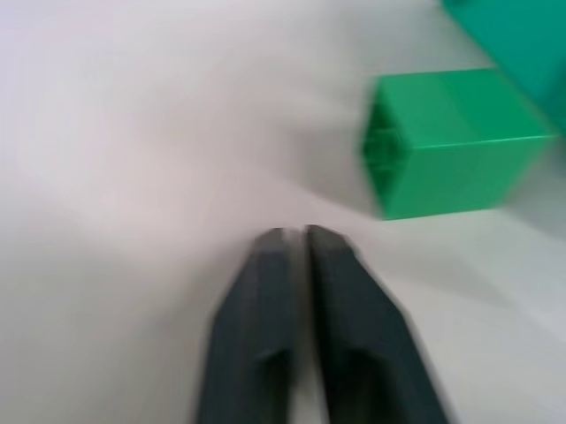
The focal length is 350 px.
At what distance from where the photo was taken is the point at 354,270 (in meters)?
0.072

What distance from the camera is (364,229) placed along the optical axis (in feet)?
0.359

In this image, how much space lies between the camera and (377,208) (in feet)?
0.373

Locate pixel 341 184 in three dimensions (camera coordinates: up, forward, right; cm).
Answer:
(0.9, 11.9, 2.2)

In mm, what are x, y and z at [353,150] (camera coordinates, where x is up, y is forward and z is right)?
(22, 128, 27)

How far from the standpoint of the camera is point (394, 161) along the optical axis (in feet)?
0.318

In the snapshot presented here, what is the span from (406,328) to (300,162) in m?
0.073

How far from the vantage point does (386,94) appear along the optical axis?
10.1cm

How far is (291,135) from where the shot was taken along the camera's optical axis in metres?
0.132

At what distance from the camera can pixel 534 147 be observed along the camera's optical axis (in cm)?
9.3

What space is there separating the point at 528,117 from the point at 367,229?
0.053m

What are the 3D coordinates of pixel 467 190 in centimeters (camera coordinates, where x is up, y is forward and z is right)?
(0.6, 10.4, 5.7)

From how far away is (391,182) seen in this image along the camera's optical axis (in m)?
0.101

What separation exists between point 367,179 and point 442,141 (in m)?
0.033

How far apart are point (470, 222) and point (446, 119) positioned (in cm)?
3.6

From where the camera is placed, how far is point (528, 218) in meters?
0.112
